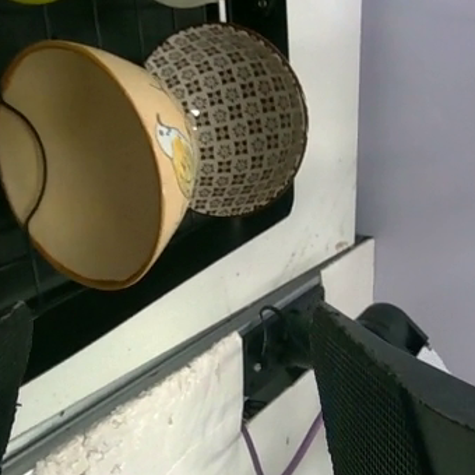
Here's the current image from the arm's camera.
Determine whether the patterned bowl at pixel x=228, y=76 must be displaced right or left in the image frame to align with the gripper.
left
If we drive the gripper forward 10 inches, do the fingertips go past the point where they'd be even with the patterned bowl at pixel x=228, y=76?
yes
